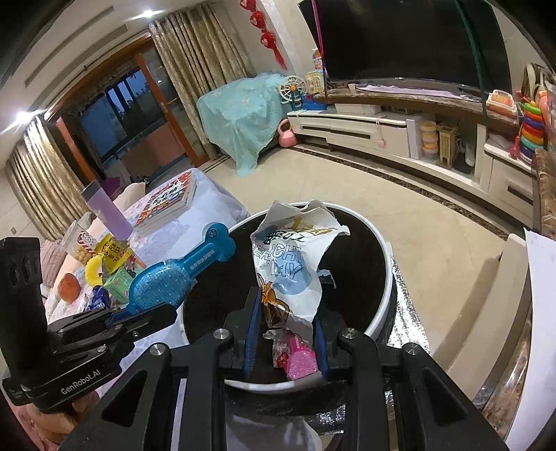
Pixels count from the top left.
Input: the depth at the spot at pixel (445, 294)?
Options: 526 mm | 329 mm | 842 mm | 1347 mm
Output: 526 mm
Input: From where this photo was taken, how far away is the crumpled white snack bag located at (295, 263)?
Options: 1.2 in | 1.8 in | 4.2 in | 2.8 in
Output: 4.2 in
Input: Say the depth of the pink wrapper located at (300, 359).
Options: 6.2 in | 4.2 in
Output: 4.2 in
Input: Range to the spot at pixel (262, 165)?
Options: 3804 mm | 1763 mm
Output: 1763 mm
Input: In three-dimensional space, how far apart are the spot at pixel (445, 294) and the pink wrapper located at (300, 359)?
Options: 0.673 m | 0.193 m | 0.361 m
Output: 0.673 m
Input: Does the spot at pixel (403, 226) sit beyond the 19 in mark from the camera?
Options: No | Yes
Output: Yes
